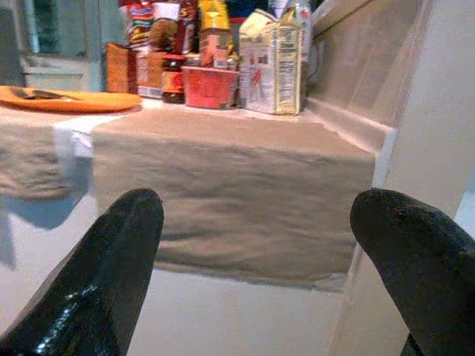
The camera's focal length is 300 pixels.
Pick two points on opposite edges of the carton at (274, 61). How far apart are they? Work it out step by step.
Real size ≈ 14.0 cm
Opposite edges: (241, 61), (300, 61)
Size in pixels = 300 − 241 = 59 px
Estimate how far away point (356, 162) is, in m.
0.336
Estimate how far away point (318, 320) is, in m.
0.431
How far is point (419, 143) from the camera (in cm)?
32.4
